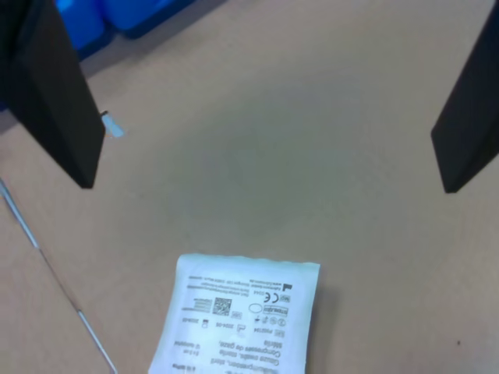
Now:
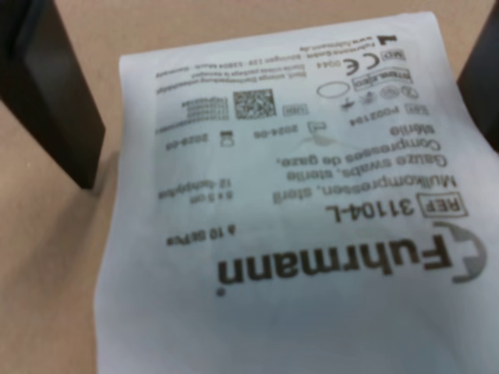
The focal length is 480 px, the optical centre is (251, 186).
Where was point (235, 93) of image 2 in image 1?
[216, 298]
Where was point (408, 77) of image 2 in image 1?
[286, 313]
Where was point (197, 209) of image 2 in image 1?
[185, 355]
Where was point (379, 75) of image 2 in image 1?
[273, 309]
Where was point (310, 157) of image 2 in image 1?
[232, 344]
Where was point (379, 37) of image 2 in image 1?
[284, 285]
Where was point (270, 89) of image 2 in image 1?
[231, 300]
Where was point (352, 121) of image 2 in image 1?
[255, 329]
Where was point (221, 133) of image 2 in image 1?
[203, 320]
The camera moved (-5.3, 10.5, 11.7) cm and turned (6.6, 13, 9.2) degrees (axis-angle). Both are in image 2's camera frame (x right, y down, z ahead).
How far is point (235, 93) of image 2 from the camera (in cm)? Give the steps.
In image 1: (216, 298)
Lens distortion: small
With the camera's turn undone = (216, 298) rotated by (-6.6, -13, -9.2) degrees = (125, 378)
Shift in y = 378 - 93 = 285 px
Pixels from centre = 378 - 186 = 192 px
Depth = (focal length × move down - pixels from centre × move ahead) / shift = (480 × 10.5 - 192 × 11.7) / 285 = (5040 - 2246.4) / 285 = 2793.6 / 285 = 9.8 cm
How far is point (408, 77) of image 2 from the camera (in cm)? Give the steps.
In image 1: (286, 313)
Lens distortion: small
With the camera's turn undone = (286, 313) rotated by (-6.6, -13, -9.2) degrees = (202, 376)
Shift in y = 376 - 77 = 299 px
Pixels from centre = 376 - 186 = 190 px
Depth = (focal length × move down - pixels from centre × move ahead) / shift = (480 × 10.5 - 190 × 11.7) / 299 = (5040 - 2223) / 299 = 2817 / 299 = 9.4 cm
